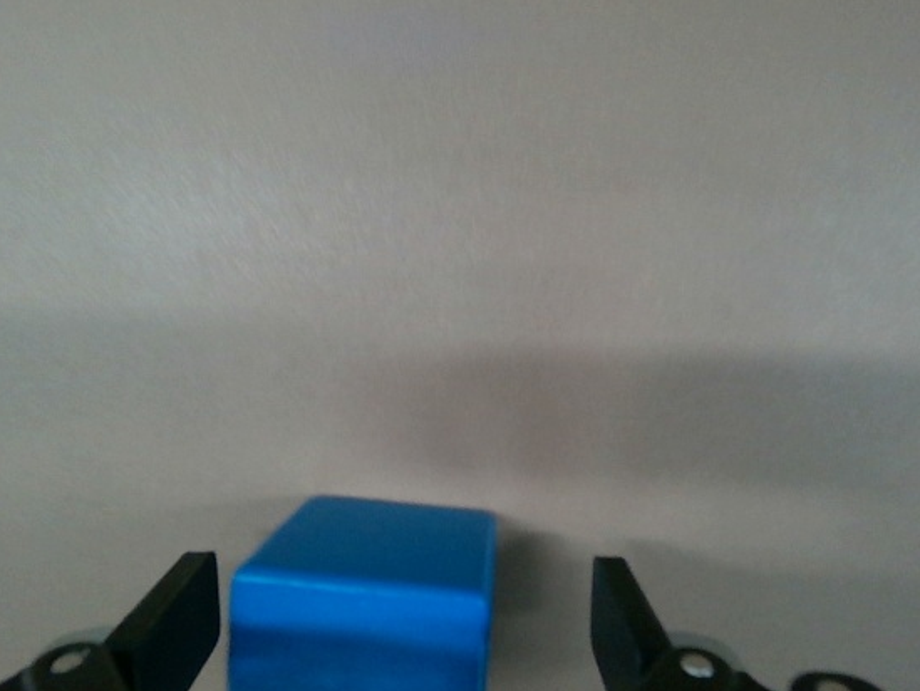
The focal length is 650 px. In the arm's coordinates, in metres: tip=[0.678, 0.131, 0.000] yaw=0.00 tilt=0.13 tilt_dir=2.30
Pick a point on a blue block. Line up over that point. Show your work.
Blue block: at (362, 604)
Where the gripper would land: (412, 574)
Error right in the image ≈ -0.003 m
Error up in the image ≈ 0.011 m (measured parallel to the ground, though from here the point appears below the landing spot)
Image right, in the arm's axes = (cos(yaw), sin(yaw)) = (cos(0.00), sin(0.00)) = (1.000, 0.000)
Image up, in the arm's axes = (-sin(yaw), cos(yaw)) = (0.000, 1.000)
Move = error right · image right + error up · image up = -0.003 · (1.000, 0.000) + 0.011 · (0.000, 1.000) = (-0.003, 0.011) m
Goal = tip + move = (0.678, 0.131) + (-0.003, 0.011) = (0.675, 0.142) m
Length of the move = √((-0.003)² + 0.011²) = 0.011 m
Lined up to begin with (within 0.02 m)? 0.011 < 0.02, so yes
